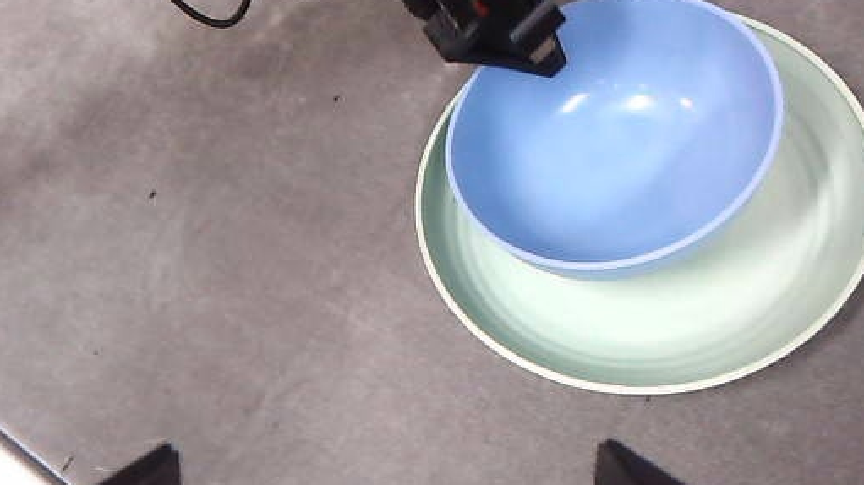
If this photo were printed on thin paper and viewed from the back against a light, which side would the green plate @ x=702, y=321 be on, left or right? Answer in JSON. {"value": "left"}
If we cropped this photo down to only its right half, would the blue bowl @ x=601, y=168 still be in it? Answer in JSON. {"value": "yes"}
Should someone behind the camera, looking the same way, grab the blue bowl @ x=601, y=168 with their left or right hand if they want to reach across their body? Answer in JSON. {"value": "left"}
